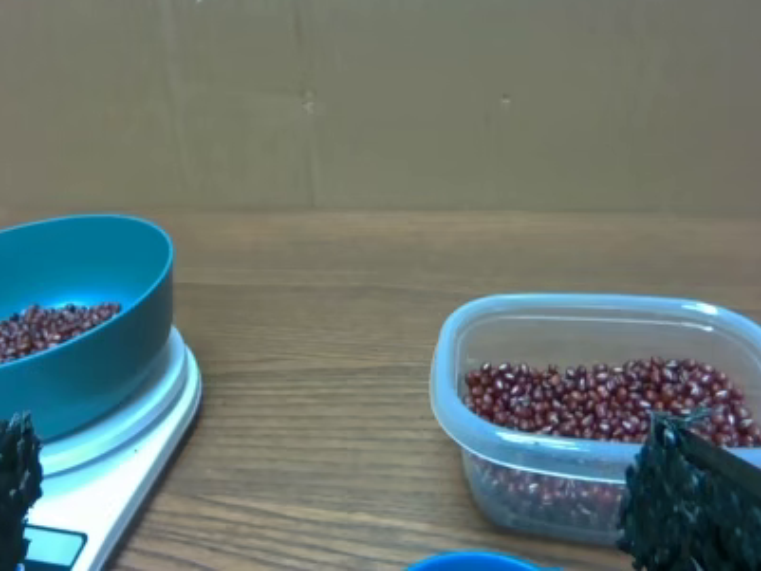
- fingertip distance (the bowl at [78, 258]): 14.3 inches
